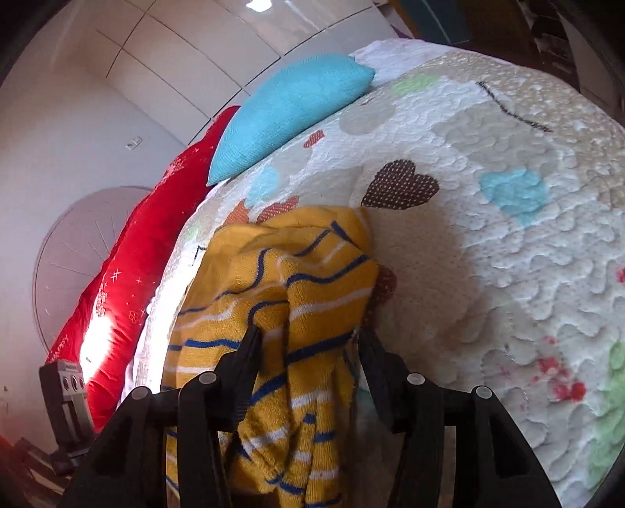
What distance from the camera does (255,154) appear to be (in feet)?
1.50

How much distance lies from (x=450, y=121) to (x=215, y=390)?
0.937 feet

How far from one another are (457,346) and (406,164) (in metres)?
0.17

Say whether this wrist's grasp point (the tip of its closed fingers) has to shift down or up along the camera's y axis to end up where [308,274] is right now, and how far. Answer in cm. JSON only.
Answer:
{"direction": "up", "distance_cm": 3.4}

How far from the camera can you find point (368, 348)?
96mm

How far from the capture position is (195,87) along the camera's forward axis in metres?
1.43

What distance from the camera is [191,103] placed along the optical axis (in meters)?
1.56

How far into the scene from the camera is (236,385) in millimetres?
79

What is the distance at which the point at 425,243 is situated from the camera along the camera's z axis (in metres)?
0.15

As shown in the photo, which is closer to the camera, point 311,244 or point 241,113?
point 311,244

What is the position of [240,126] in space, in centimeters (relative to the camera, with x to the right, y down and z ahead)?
(-14.3, -30.2, 42.9)

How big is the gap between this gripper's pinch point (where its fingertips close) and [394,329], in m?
0.05

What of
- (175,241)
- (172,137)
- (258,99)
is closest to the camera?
(258,99)

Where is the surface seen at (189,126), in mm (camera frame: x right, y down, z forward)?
(-1112, -1346, 1752)

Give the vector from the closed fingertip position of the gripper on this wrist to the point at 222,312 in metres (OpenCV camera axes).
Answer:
(-0.056, -0.009, 0.015)

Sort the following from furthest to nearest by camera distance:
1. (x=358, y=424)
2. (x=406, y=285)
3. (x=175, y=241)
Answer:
(x=175, y=241) → (x=406, y=285) → (x=358, y=424)

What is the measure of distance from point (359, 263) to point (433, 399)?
0.312 feet

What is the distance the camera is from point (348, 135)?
289 mm

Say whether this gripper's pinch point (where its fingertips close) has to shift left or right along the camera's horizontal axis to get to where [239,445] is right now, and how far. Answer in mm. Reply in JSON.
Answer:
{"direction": "left", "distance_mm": 35}

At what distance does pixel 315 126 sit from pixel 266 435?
1.508 ft

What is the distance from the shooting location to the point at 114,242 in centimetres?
117.6

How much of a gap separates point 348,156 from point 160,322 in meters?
0.47

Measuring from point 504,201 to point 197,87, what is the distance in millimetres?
2267

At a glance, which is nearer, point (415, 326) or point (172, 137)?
point (415, 326)

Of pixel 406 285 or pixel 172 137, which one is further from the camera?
pixel 172 137

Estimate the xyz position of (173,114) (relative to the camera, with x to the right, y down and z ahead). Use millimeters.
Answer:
(-1254, -1442, 1626)

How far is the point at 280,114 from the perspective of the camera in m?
0.38
